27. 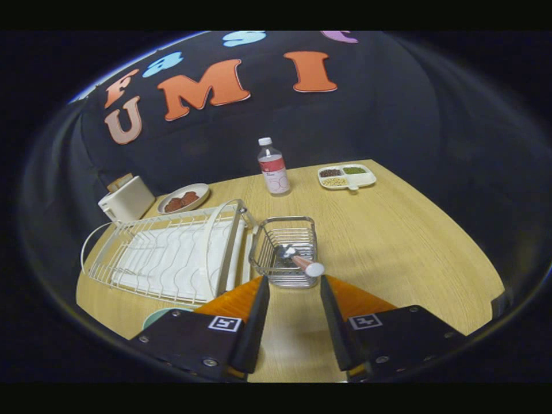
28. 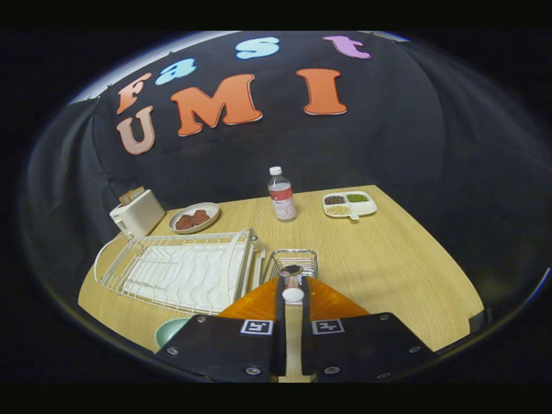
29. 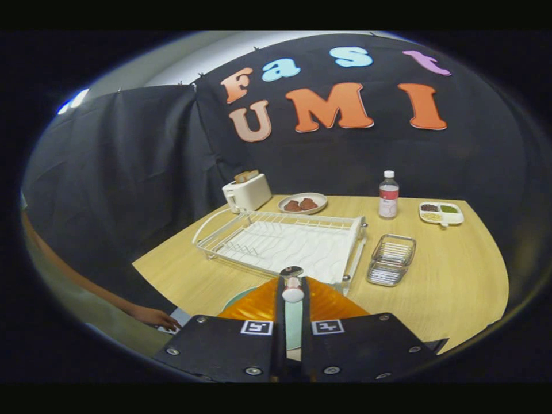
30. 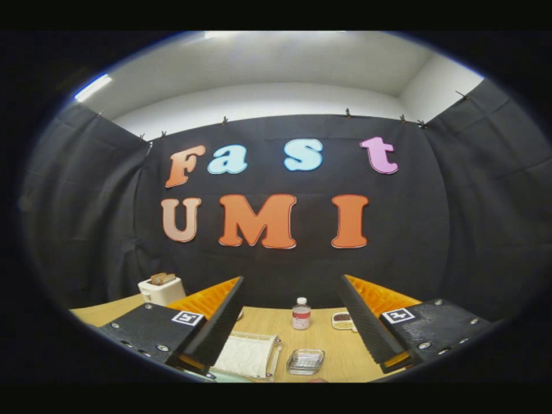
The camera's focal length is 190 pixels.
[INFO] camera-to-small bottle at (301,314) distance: 560 mm
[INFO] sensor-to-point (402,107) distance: 1848 mm
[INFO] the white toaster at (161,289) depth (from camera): 586 mm
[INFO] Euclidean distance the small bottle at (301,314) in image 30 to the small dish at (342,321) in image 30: 201 mm
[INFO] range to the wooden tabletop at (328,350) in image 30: 411 mm
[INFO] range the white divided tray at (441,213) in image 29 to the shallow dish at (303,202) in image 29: 553 mm
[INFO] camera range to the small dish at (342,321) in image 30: 593 mm
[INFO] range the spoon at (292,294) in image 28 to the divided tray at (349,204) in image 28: 489 mm
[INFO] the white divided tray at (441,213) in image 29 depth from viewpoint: 440 mm
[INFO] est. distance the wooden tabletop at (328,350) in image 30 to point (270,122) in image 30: 1247 mm
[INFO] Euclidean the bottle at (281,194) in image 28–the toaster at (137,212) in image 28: 558 mm
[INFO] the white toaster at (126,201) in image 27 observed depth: 538 mm
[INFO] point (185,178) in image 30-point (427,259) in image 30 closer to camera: point (427,259) in image 30
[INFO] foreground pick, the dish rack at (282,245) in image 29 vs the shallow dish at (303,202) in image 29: the dish rack
